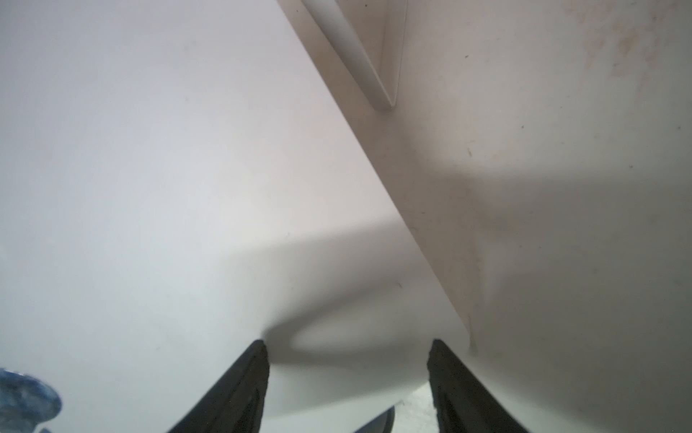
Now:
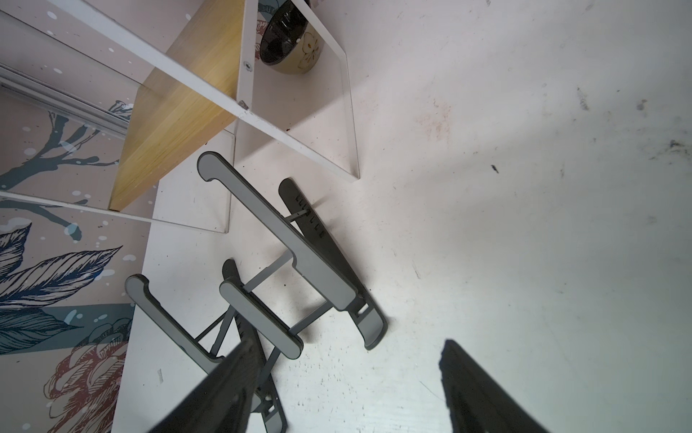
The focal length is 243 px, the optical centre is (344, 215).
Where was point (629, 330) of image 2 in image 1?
out of view
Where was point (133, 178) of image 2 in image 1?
out of view
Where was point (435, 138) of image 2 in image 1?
[614, 71]
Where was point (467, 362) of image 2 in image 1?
on the gripper
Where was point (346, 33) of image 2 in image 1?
out of view
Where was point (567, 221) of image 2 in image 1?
out of view
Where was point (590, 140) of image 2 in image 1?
out of view
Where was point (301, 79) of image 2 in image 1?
out of view
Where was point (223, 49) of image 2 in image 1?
out of view
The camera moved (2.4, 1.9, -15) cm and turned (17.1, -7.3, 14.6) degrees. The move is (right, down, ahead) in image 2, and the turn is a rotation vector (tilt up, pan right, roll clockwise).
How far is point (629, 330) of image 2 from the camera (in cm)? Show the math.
In image 1: out of view, so can't triangulate
Depth ~ 15.8 cm
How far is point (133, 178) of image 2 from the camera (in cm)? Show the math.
In image 1: out of view, so can't triangulate
Depth ~ 28.1 cm
